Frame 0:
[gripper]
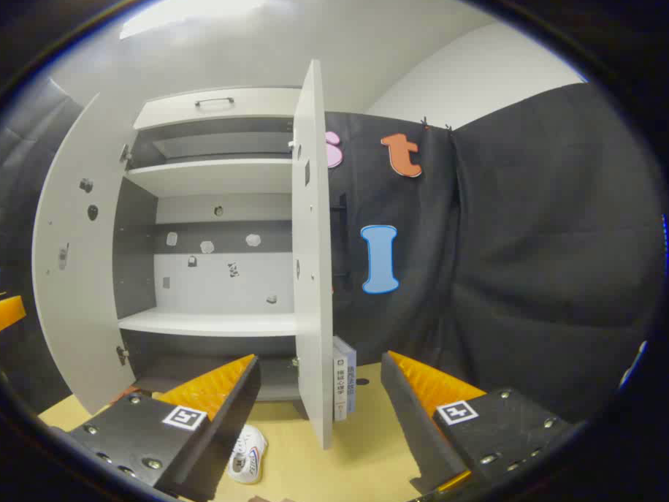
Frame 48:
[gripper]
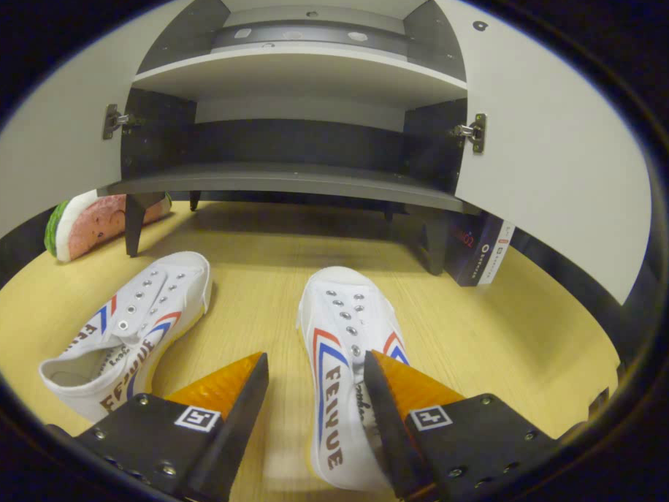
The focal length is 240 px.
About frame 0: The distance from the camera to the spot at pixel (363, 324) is 91.9 centimetres.
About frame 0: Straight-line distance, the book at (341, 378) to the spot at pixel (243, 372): 44.8 centimetres.
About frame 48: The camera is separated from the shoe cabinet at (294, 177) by 23.4 centimetres.
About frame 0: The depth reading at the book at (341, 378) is 46.9 centimetres.
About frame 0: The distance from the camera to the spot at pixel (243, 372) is 11.0 centimetres.
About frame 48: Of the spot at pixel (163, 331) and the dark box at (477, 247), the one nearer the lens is the spot at pixel (163, 331).
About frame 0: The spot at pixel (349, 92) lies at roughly 195.0 centimetres from the camera.
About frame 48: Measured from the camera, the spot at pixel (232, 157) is 43.8 centimetres away.
